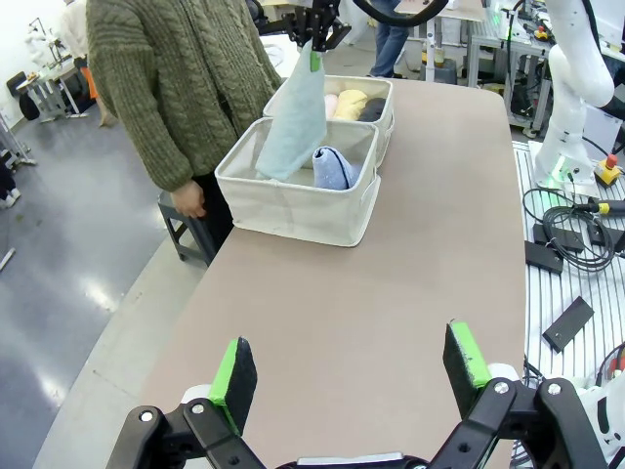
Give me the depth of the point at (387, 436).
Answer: 17.3 inches
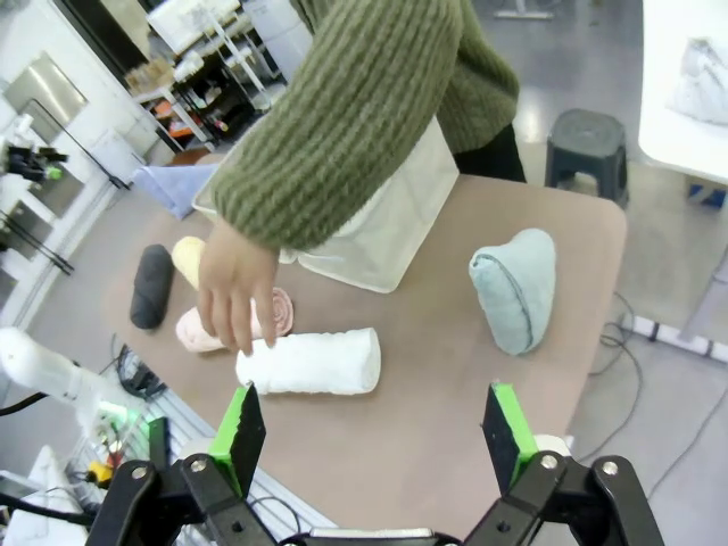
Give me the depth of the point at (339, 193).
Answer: 14.2 inches
